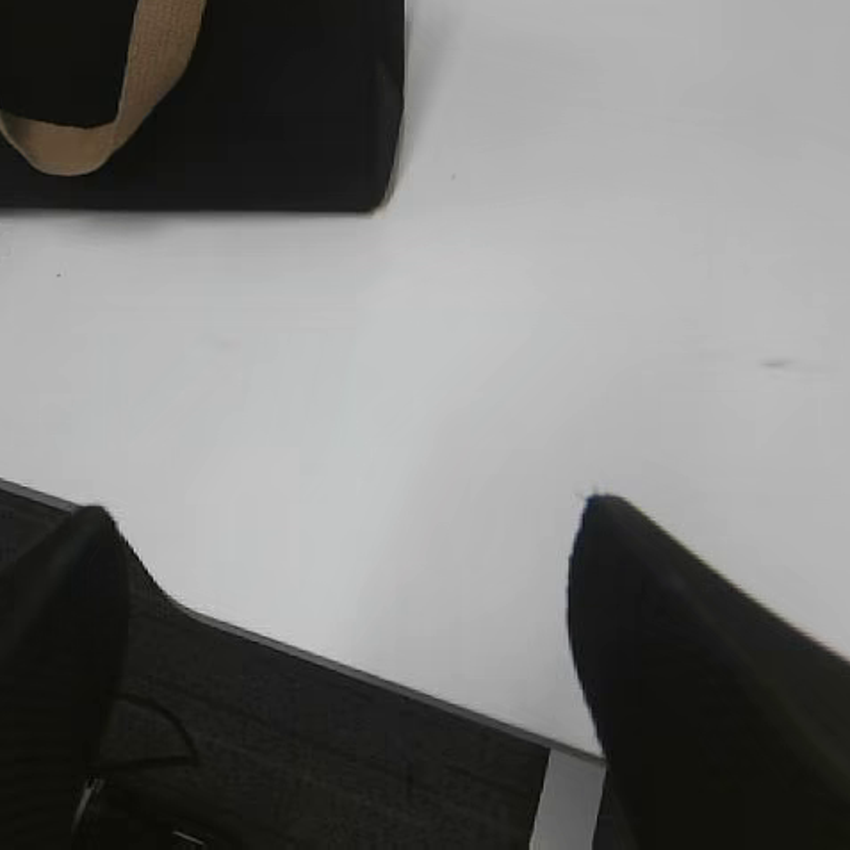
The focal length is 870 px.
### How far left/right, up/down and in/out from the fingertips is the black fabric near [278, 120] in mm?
left: 27, up: 21 and forward: 306

